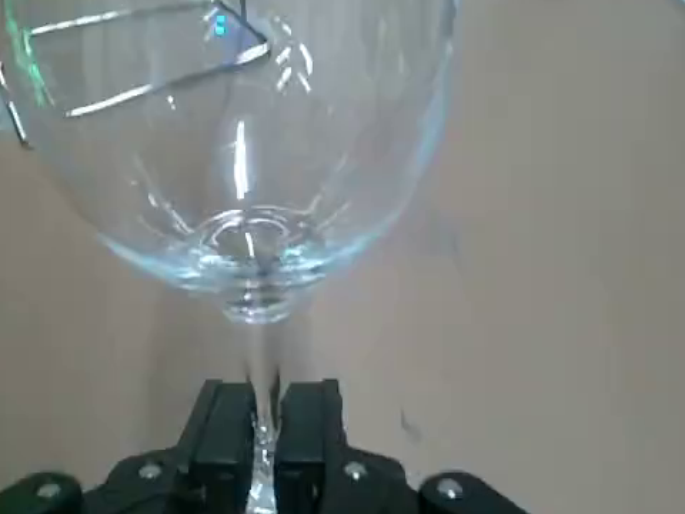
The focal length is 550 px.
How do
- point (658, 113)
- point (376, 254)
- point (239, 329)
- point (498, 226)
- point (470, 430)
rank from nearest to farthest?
point (470, 430) < point (239, 329) < point (376, 254) < point (498, 226) < point (658, 113)

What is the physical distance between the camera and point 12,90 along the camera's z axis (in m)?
0.409

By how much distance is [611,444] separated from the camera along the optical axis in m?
0.279

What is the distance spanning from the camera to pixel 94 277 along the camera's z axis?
31.2cm

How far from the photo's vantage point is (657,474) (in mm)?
272

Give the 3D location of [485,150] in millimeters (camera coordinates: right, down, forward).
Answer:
(104, -78, 406)

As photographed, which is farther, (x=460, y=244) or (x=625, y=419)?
(x=460, y=244)

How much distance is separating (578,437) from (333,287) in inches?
5.76

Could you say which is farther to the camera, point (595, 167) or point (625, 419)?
point (595, 167)

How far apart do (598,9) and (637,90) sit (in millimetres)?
132

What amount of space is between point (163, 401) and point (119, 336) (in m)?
0.047

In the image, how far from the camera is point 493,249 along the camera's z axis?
0.349m

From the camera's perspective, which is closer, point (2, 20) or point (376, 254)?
point (376, 254)

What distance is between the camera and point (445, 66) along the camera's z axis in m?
0.445

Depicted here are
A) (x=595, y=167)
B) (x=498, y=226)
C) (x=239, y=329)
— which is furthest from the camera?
(x=595, y=167)

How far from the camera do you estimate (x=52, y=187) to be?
352mm

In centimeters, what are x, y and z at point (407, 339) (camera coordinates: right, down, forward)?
(3.5, 4.4, 30.5)

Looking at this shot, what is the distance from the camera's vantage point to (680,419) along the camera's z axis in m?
0.291

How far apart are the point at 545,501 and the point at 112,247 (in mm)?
264

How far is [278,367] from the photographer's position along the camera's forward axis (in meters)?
0.288

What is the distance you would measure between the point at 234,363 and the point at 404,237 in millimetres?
132

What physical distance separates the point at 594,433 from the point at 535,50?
13.65 inches

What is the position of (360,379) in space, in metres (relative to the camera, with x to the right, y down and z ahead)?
(0.009, 0.063, 0.289)
